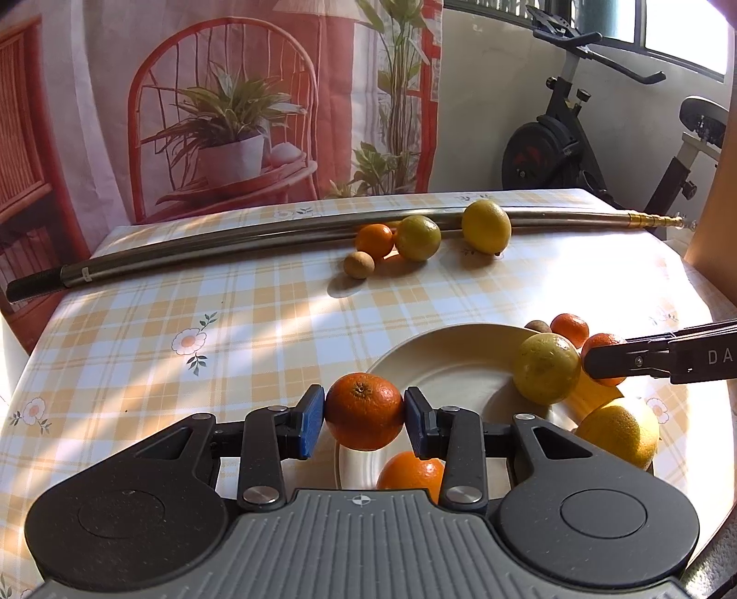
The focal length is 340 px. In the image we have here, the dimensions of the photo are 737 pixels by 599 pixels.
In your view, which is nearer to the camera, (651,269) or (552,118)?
(651,269)

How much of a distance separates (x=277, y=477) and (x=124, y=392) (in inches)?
8.62

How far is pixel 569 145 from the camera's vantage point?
0.953m

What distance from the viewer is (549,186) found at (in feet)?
3.697

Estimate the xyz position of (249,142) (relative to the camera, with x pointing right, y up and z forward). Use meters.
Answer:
(-0.217, 0.327, 0.581)

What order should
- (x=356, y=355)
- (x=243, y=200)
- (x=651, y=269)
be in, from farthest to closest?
1. (x=243, y=200)
2. (x=651, y=269)
3. (x=356, y=355)

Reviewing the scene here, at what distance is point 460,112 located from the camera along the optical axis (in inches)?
49.90

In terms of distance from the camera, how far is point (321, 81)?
624 mm

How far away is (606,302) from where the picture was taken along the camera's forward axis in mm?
302

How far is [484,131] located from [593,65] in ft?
2.043

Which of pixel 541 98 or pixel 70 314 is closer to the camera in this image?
pixel 70 314

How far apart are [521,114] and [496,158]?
26.4 cm

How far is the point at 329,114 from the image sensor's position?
695mm

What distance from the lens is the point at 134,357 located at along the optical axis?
0.783ft

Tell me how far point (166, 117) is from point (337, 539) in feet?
2.043

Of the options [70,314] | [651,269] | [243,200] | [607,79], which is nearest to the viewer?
[70,314]

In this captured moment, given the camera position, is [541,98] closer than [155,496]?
No

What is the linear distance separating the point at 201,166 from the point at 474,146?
4.094 ft

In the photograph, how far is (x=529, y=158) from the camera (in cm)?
118.4

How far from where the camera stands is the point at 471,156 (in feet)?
4.584

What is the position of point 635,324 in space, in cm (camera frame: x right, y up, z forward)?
(28.3, -1.2, 27.4)

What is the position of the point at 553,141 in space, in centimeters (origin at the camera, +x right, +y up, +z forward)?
(71.3, 63.7, 102.6)

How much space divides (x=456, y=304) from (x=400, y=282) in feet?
0.186
